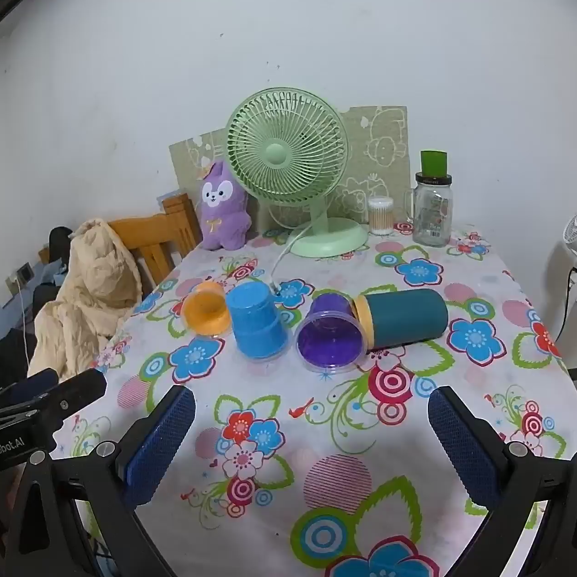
If pixel size alone were used to judge real size, would that method overestimate or underestimate the purple cup seen at 329,338 relative to the purple plush toy seen at 225,218?
(A) overestimate
(B) underestimate
A
Looking from the camera, where would a wedge on the orange cup seen at 204,311 stop it from drifting sideways into the purple cup seen at 329,338, right or left?
(A) right
(B) left
A
Supposing the image were spun a quarter turn four times, would the orange cup seen at 204,311 lie to the left or right of the purple cup seen at 329,338?
(A) right
(B) left
B
